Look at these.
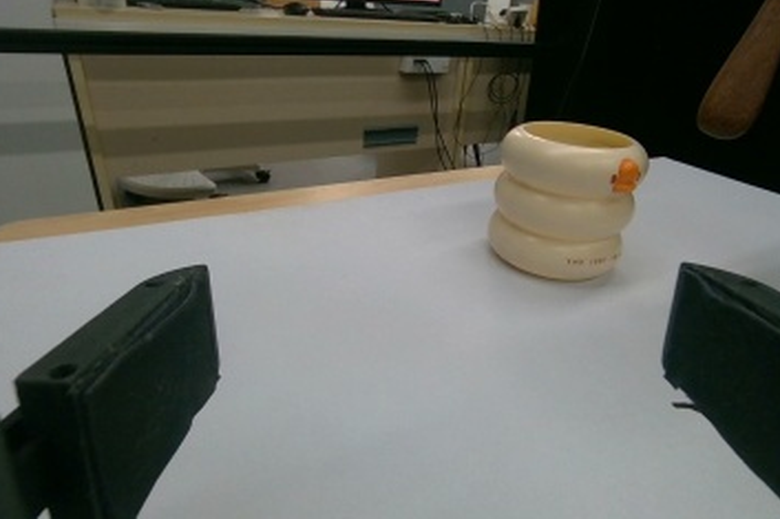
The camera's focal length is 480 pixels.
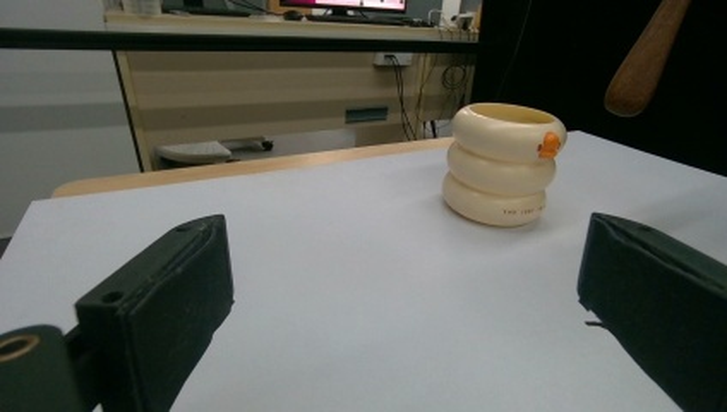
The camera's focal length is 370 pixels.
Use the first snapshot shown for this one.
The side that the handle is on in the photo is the right.
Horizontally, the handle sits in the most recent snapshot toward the right.
